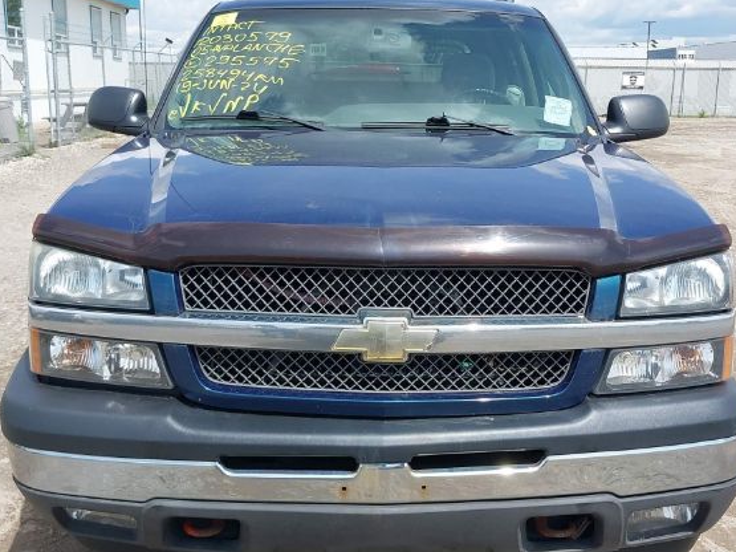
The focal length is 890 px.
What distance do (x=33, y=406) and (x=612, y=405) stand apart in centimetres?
151

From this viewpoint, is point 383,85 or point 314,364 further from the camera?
point 383,85

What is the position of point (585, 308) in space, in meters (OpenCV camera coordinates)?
(0.57, 0.08, 2.31)

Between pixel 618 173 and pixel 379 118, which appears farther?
pixel 379 118

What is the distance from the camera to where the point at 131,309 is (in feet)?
7.59

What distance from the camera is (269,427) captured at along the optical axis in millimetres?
2229

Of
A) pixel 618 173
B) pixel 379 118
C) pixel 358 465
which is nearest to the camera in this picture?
pixel 358 465

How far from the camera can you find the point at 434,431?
222 centimetres

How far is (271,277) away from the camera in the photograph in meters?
2.26

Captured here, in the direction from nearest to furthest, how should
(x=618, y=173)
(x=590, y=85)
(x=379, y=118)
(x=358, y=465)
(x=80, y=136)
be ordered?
(x=358, y=465)
(x=618, y=173)
(x=379, y=118)
(x=80, y=136)
(x=590, y=85)

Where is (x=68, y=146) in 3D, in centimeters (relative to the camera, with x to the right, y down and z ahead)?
(-588, -254, 1747)

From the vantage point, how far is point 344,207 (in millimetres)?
2342

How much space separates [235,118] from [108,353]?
4.50 ft

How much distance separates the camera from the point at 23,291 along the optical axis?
6530 millimetres

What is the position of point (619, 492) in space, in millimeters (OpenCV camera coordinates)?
(650, 560, 2277)

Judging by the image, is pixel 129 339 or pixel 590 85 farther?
pixel 590 85

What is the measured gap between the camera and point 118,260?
7.60ft

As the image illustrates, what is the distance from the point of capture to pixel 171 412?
7.44 feet

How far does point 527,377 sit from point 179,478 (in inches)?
36.5

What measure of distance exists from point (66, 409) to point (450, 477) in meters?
1.00

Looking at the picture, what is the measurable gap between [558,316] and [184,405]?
998mm

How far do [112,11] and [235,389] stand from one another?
105 feet

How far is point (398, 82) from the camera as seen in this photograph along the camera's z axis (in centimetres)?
365
